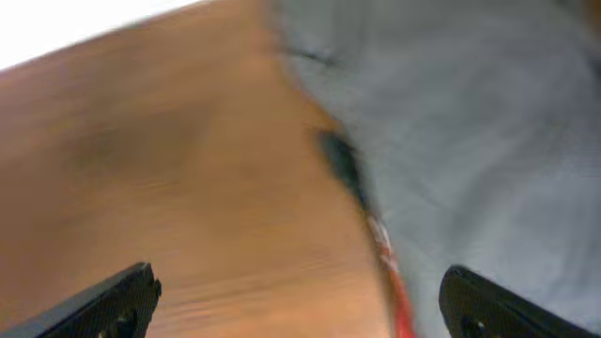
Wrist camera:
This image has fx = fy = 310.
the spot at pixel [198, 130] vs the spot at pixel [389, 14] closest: the spot at pixel [389, 14]
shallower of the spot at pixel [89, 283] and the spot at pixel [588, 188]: the spot at pixel [588, 188]
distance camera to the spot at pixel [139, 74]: 43.6 centimeters
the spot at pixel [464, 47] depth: 32.6 centimeters
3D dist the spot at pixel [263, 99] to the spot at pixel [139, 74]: 19.0 centimeters
